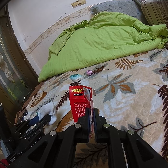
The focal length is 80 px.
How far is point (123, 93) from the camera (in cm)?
23.7
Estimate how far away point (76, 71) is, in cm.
56.0
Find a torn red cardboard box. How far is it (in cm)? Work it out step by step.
Position in the image: (80, 102)
Endpoints: (70, 103), (90, 103)
Apparent size = 90 − 70 = 20 px
True size ≈ 3.8 cm
Depth = focal length × true size ÷ apparent size = 80 × 3.8 ÷ 20 = 15.2 cm
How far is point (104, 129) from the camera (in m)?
0.069
